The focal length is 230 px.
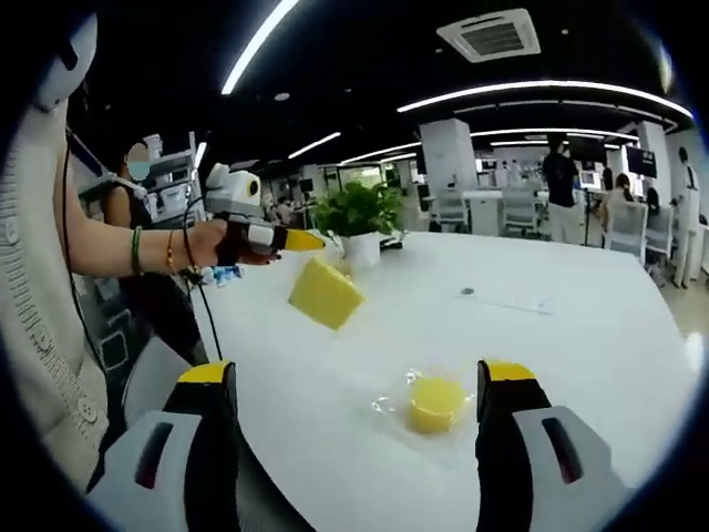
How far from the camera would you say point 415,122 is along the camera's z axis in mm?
4786

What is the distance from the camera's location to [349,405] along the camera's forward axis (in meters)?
0.318

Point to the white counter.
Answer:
(576, 333)

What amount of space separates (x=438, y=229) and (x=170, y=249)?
3.842m

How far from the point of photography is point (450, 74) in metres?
2.443

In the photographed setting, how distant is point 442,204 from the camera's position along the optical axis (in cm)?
350.2

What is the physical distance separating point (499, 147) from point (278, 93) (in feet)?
17.820

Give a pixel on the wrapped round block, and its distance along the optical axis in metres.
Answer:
[434,401], 0.257 metres

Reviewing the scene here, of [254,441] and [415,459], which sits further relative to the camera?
[254,441]

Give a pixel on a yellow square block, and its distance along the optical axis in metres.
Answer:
[326, 293], 0.304 metres

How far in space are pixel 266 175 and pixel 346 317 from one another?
613.4 centimetres

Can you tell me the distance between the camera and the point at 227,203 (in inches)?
10.81

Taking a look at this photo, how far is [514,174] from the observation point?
4.493 metres

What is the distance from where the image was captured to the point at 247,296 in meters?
0.820

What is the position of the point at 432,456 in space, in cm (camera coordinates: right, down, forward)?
(9.6, 24.2, 20.5)

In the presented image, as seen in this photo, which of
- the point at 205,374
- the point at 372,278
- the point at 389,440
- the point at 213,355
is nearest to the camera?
the point at 205,374

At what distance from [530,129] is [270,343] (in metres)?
6.695

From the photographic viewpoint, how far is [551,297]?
17.35 inches

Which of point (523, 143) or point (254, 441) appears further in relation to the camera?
point (523, 143)

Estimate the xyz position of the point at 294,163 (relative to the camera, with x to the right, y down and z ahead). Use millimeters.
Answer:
(-1590, -2558, 5518)
